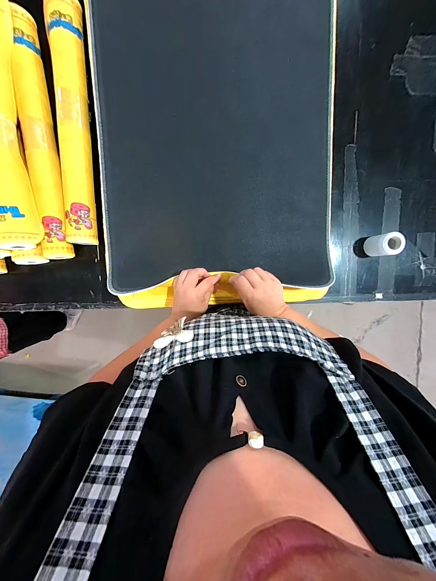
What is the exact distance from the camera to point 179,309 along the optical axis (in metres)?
0.45

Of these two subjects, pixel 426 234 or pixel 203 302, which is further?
pixel 426 234

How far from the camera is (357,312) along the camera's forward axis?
136.2 centimetres

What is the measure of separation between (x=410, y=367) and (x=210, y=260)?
1.72m

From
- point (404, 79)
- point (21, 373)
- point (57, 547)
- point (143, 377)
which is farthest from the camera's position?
point (21, 373)

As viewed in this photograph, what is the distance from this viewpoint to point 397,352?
140.8 cm

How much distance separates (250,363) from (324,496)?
11.8 cm

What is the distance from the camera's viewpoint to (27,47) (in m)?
0.43

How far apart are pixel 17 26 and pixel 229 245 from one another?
1.985 ft

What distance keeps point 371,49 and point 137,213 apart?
0.67 m

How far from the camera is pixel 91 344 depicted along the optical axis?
5.173 ft

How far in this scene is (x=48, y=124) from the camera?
1.524ft

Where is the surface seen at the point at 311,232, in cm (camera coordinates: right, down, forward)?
(20.9, -12.9, 47.4)

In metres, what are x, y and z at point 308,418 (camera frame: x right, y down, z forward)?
(0.083, 0.117, 0.194)

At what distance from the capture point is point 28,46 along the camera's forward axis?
437 mm

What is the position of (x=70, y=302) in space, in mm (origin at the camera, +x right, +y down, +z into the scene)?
(-369, 29, 531)

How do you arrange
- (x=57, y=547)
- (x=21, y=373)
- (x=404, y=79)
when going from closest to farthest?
(x=57, y=547) → (x=404, y=79) → (x=21, y=373)

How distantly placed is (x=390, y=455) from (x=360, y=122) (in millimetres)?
656

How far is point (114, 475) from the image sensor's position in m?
0.16

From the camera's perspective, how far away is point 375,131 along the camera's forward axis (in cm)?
50.0

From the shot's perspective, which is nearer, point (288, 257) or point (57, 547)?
point (57, 547)

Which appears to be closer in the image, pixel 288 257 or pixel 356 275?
pixel 288 257

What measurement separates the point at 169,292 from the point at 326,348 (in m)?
0.34
